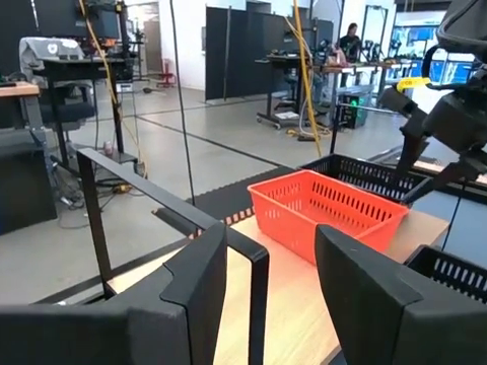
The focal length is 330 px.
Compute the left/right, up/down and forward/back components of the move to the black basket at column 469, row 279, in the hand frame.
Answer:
right: 9.3 inches, down: 6.3 inches and forward: 7.9 inches
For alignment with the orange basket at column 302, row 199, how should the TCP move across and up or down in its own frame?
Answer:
right: 3.0 inches and down: 4.8 inches
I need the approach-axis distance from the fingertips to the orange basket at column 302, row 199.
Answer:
approximately 13.2 inches
